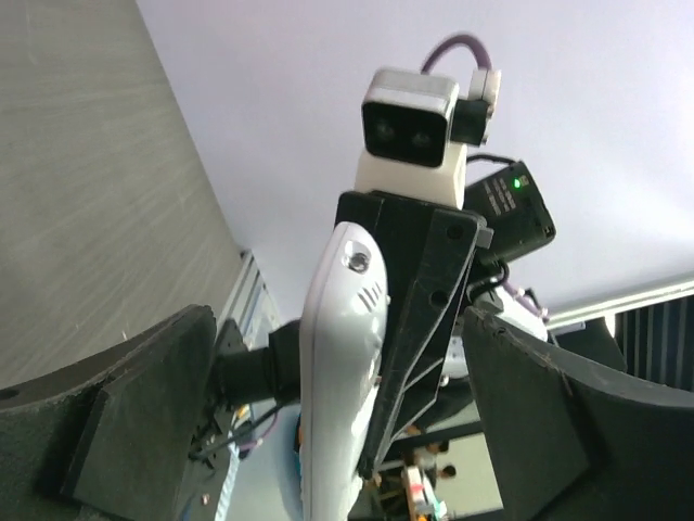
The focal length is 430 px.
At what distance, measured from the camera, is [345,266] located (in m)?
0.115

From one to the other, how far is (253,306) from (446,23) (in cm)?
52.0

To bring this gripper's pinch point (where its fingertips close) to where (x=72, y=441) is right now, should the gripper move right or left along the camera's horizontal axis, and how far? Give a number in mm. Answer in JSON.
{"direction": "left", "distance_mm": 43}

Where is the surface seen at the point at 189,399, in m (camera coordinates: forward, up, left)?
(0.123, -0.040, 0.046)

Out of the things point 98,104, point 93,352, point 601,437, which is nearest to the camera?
point 601,437

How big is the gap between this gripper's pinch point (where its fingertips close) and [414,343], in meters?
0.052

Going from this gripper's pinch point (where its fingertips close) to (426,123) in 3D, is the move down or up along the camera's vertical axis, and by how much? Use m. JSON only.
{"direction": "up", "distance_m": 0.083}

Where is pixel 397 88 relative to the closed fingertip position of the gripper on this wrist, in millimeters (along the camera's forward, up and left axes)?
(47, 99, -26)

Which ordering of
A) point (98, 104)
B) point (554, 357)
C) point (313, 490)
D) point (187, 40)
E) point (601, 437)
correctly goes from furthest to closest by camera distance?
1. point (187, 40)
2. point (98, 104)
3. point (313, 490)
4. point (554, 357)
5. point (601, 437)

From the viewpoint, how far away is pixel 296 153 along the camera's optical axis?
2.232ft

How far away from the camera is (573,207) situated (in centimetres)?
74.8

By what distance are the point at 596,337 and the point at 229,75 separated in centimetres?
90.8

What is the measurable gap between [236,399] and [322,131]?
1.363 feet

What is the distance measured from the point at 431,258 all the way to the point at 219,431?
0.358 m

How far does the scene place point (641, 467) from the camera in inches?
2.39

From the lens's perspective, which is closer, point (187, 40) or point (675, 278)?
point (187, 40)

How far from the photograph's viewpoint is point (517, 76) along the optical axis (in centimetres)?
64.8

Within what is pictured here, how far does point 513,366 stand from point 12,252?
0.304 meters

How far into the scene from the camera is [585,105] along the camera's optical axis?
671 millimetres

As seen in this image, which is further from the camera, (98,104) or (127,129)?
(127,129)

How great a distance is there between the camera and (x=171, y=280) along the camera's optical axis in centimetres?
46.1

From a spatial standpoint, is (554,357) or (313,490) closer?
(554,357)

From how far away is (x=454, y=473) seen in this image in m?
3.283

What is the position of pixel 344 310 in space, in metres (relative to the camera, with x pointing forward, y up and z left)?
(0.109, -0.012, 0.001)

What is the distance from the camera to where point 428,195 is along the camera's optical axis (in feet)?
0.737

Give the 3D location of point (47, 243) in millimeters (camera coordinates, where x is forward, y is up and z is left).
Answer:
(298, 14, 213)

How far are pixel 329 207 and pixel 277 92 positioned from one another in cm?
19.8
